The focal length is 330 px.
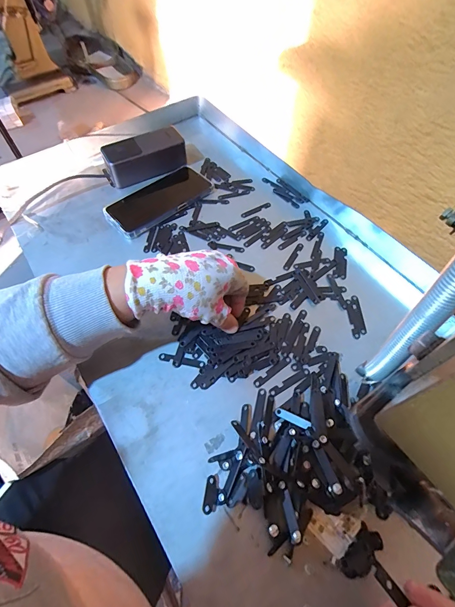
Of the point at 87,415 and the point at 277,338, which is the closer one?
the point at 277,338

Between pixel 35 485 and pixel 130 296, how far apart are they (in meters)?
0.340

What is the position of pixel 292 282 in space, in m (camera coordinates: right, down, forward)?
(0.083, -0.029, 0.424)

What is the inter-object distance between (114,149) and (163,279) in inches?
12.60

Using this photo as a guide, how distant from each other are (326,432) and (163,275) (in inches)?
8.22

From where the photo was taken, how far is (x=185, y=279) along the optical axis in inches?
11.82

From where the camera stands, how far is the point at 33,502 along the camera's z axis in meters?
0.431

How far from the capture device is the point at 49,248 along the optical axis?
0.453 meters

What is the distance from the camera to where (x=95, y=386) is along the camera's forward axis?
1.149 feet

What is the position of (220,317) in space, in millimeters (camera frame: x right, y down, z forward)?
(-8, 13, 343)

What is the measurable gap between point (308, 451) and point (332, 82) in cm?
124.7

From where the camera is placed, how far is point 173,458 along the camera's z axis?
321 millimetres

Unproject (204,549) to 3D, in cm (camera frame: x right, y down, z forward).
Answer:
(-2.0, 20.4, 28.8)

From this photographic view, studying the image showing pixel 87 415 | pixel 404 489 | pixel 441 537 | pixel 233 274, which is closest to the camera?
pixel 441 537

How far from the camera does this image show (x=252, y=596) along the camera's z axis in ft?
0.902

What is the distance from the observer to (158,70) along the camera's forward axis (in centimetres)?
202.5

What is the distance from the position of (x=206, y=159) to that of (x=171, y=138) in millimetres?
74

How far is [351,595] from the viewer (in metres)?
0.279

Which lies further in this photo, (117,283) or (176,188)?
(176,188)

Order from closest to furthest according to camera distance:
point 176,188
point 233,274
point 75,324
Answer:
point 75,324 → point 233,274 → point 176,188

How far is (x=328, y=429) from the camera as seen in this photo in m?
0.317

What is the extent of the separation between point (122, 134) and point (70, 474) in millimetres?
546

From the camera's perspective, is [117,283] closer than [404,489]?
No
